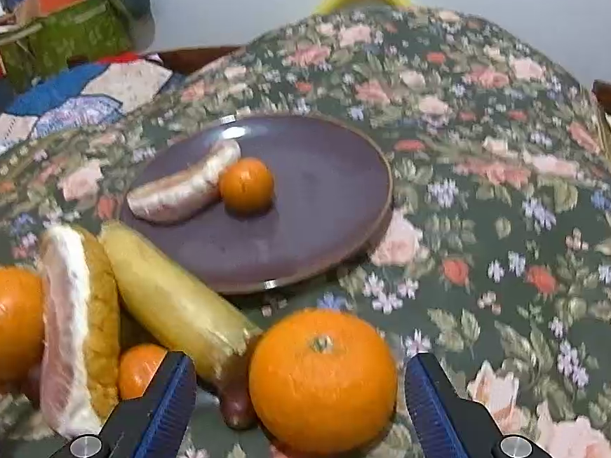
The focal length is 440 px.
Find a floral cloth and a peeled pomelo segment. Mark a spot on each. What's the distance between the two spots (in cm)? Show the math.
Floral cloth: pixel (521, 248), depth ≈ 25.8 cm
Peeled pomelo segment: pixel (184, 189), depth ≈ 29.4 cm
Gap in the image plane ≈ 22.9 cm
Depth gap = 29.4 - 25.8 = 3.6 cm
Straight-line distance = √(gap in the image plane² + depth gap²) = √(22.9² + 3.6²) = 23.2 cm
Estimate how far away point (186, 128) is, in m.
0.418
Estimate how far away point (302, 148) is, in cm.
34.4
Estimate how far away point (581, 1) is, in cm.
103.0
